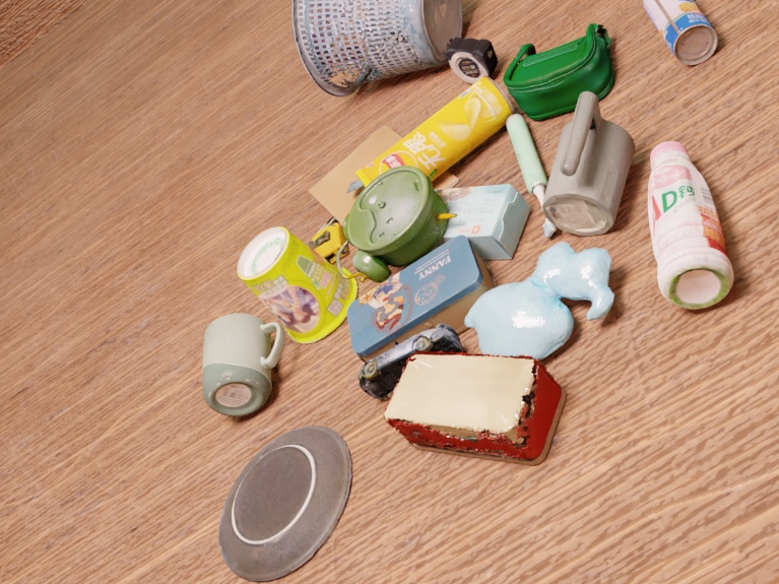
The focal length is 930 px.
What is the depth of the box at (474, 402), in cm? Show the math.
Edges: (394, 390), (560, 415)
Real size across the line of sight ≈ 16.4 cm
Size in pixels = √((560 − 394)² + (415 − 390)²) = 168 px
Depth = focal length × real size / size in pixels = 930 × 16.4 / 168 = 90.8 cm
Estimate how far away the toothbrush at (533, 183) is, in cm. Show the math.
Edges: (512, 114), (554, 233)
Real size across the line of sight ≈ 15.2 cm
Size in pixels = √((554 − 512)² + (233 − 114)²) = 126 px
Depth = focal length × real size / size in pixels = 930 × 15.2 / 126 = 112.2 cm
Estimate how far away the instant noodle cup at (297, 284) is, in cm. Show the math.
Edges: (242, 251), (344, 320)
Real size across the line of sight ≈ 15.3 cm
Size in pixels = √((344 − 242)² + (320 − 251)²) = 123 px
Depth = focal length × real size / size in pixels = 930 × 15.3 / 123 = 115.7 cm
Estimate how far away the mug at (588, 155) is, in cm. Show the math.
Edges: (595, 94), (557, 229)
Real size across the line of sight ≈ 14.9 cm
Size in pixels = √((595 − 557)² + (229 − 94)²) = 140 px
Depth = focal length × real size / size in pixels = 930 × 14.9 / 140 = 99.0 cm
